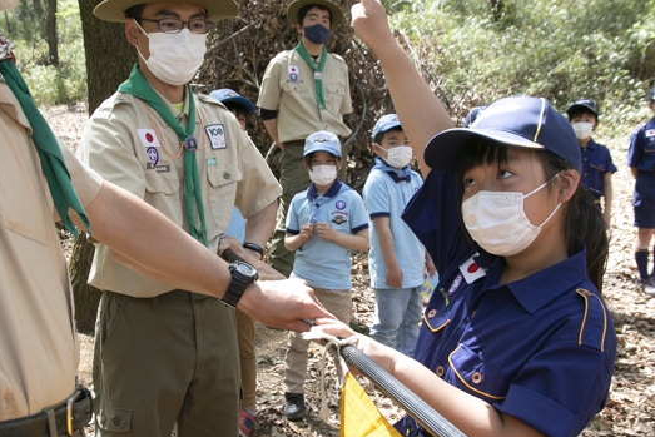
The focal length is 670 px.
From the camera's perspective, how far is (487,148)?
2.00 meters

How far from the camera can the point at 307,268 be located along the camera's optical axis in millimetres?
5090

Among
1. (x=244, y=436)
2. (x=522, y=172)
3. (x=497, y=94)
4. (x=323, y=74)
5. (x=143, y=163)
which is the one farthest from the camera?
(x=497, y=94)

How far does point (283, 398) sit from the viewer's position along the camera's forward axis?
5.16 meters

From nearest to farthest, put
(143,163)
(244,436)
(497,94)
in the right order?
(143,163)
(244,436)
(497,94)

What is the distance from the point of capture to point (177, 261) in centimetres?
231

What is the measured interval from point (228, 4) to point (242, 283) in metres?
1.64

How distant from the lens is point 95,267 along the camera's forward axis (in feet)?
9.70

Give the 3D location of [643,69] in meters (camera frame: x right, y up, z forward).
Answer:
(7.26, 3.43, 15.69)

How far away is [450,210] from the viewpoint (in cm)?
234

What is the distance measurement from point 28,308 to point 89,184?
0.51 m

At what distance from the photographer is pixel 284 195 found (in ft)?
22.1

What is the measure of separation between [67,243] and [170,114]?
206 inches

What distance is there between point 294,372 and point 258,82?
5.37m

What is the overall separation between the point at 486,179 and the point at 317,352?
4.28m

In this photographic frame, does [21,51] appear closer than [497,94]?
No

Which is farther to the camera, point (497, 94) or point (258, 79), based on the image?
point (497, 94)

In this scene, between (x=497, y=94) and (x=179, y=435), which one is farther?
(x=497, y=94)

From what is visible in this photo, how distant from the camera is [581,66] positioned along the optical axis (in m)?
15.8

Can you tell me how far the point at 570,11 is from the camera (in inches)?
690

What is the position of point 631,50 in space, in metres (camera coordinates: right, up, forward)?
(7.06, 3.89, 15.83)

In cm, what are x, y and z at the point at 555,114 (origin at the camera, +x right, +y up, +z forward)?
(67, 31, 201)

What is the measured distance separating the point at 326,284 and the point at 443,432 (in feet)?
11.6
